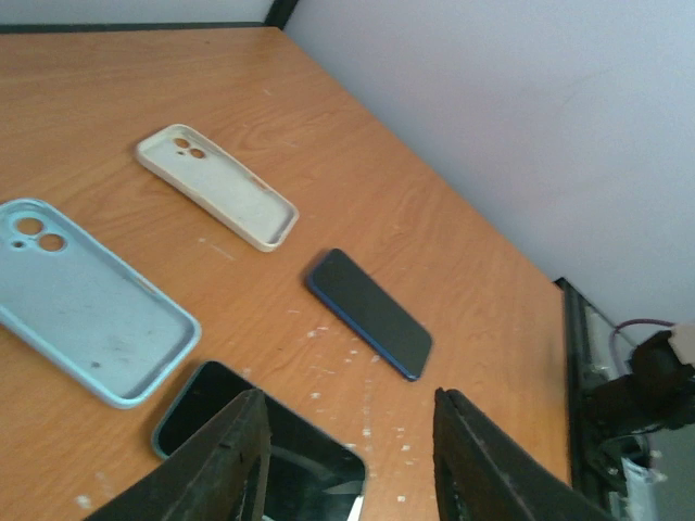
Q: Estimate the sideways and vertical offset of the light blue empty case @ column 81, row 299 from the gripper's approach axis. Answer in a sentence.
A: Shift 173mm to the left and 64mm down.
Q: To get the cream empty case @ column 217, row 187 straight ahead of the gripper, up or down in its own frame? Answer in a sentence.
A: Move the gripper down.
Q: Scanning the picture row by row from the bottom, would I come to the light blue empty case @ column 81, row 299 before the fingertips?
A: No.
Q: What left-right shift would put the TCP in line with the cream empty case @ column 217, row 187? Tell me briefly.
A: Something like 126mm to the left.
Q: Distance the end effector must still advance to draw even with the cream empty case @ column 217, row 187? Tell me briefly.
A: Close to 326mm.
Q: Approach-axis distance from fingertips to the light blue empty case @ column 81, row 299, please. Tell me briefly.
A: 163mm in the pointing direction.
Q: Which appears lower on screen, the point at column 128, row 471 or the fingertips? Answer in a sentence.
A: In the photo, the point at column 128, row 471 appears lower than the fingertips.
